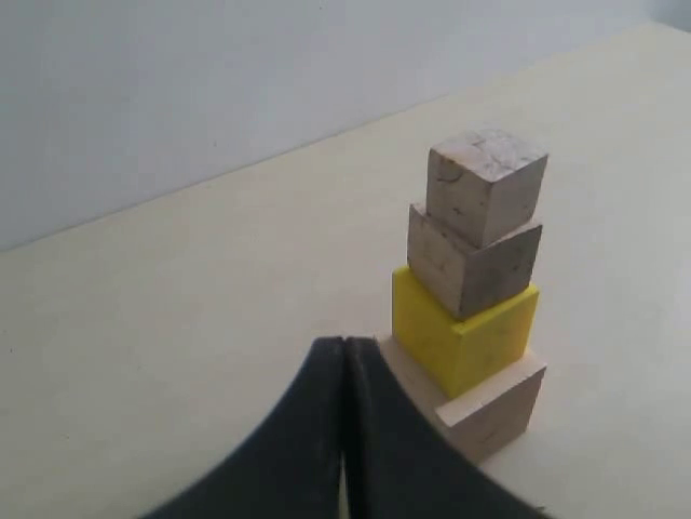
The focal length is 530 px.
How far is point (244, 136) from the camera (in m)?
0.666
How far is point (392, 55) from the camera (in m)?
0.715
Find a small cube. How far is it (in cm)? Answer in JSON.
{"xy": [488, 416], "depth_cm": 33.4}
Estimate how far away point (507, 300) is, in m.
0.302
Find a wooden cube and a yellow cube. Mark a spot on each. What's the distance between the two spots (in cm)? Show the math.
Wooden cube: at (486, 173), depth ~ 24.2 cm
Yellow cube: at (459, 351), depth ~ 29.5 cm
Difference across the image ~ 9.2 cm
Depth difference = 29.5 - 24.2 = 5.3 cm
Straight-line distance = sqrt(difference across the image**2 + depth difference**2) = sqrt(9.2**2 + 5.3**2) = 10.6 cm
